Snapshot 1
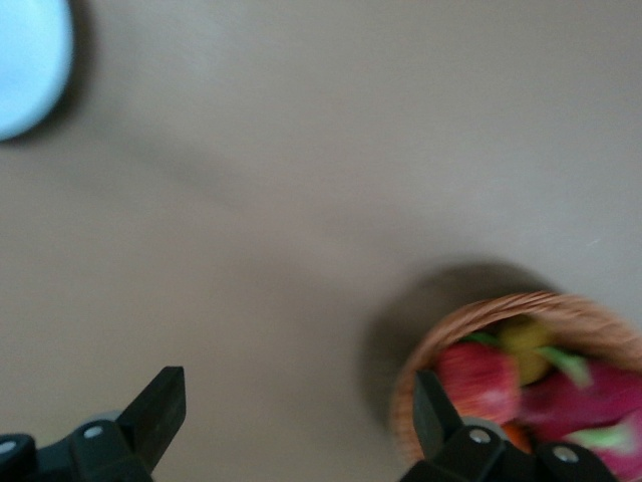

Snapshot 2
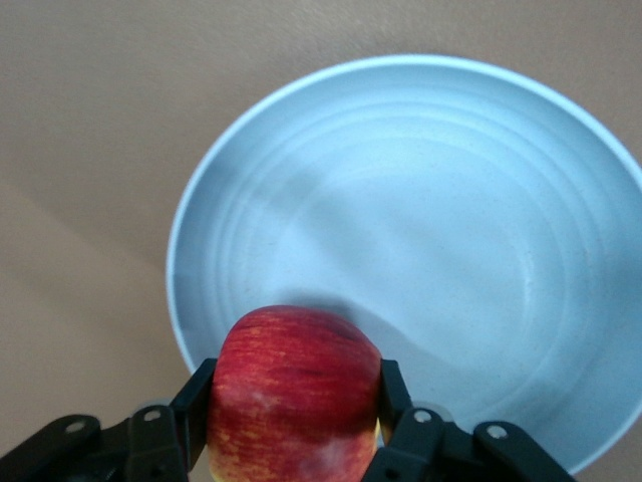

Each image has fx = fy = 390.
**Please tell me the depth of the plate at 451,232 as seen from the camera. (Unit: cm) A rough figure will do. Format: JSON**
{"estimate_cm": 17}

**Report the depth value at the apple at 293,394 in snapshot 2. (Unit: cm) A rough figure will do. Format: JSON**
{"estimate_cm": 12}

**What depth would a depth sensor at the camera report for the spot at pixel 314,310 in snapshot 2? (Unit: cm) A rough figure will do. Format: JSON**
{"estimate_cm": 15}

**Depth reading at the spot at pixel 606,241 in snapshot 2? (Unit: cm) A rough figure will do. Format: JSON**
{"estimate_cm": 15}

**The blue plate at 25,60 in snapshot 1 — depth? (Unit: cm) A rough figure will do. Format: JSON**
{"estimate_cm": 34}

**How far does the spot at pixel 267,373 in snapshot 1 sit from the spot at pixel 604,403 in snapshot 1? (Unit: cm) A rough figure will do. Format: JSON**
{"estimate_cm": 33}

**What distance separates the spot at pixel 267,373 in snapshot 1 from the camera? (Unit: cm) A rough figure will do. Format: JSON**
{"estimate_cm": 43}

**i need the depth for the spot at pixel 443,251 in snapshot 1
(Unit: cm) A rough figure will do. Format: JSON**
{"estimate_cm": 39}

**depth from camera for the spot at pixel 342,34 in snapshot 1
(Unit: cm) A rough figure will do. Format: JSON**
{"estimate_cm": 34}

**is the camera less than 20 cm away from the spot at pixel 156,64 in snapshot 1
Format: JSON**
{"estimate": false}

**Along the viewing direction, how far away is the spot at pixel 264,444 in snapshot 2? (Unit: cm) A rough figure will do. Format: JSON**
{"estimate_cm": 12}

